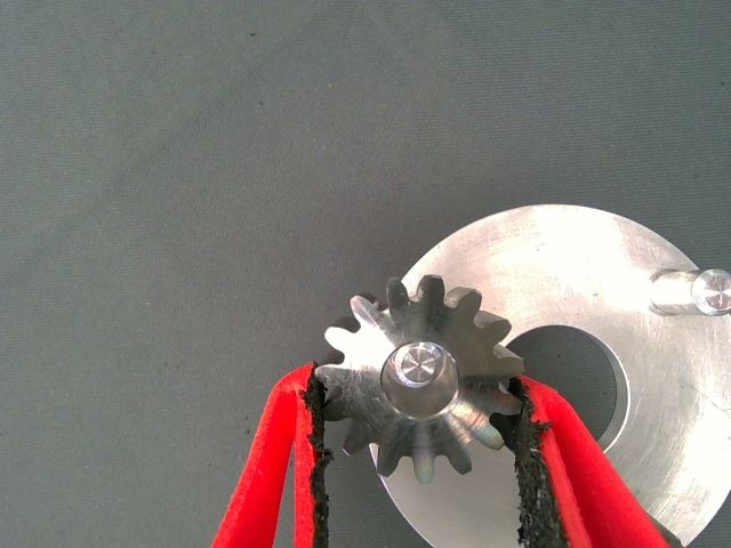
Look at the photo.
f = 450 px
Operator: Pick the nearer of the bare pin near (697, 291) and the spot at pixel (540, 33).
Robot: The nearer one is the bare pin near (697, 291).
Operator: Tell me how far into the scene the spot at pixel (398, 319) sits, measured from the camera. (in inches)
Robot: I'd estimate 3.4 inches.
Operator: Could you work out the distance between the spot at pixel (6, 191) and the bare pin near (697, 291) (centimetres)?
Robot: ~24.2 centimetres
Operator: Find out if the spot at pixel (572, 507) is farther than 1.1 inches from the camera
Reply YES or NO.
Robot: YES
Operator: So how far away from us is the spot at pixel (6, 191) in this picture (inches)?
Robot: 6.6 inches, roughly.
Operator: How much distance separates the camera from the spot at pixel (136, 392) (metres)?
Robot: The depth is 0.163 metres.
